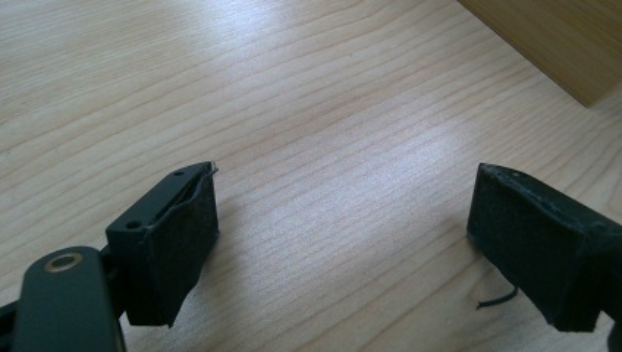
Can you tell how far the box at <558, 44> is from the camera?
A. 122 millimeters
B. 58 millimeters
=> A
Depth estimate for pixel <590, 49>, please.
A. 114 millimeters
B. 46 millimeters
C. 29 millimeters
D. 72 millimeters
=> A
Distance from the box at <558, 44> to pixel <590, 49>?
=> 11 millimeters
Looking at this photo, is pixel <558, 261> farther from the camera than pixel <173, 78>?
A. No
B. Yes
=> A
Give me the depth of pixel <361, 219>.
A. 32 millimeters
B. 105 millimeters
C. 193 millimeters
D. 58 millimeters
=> B
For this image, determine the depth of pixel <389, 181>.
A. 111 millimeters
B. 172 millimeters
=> A
